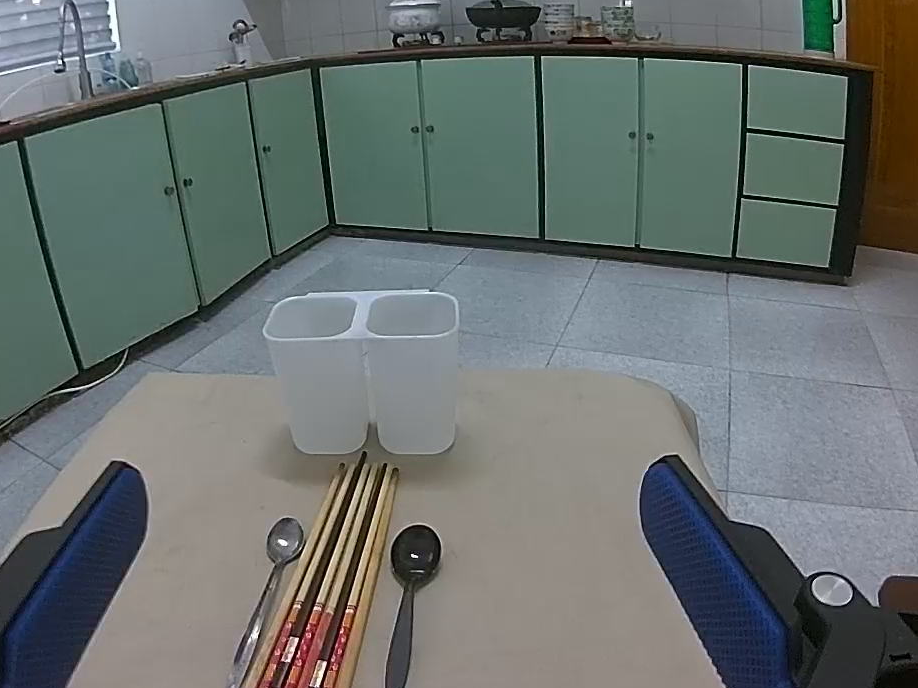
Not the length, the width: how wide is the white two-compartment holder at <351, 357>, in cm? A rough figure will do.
It's about 14cm across.
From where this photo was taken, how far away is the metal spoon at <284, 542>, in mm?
413mm, roughly.
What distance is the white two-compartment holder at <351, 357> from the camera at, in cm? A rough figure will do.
Depth: 46cm.
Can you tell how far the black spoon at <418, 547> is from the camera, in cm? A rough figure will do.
Somewhere near 39cm.
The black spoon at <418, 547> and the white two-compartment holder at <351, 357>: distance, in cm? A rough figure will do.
That's roughly 15cm.
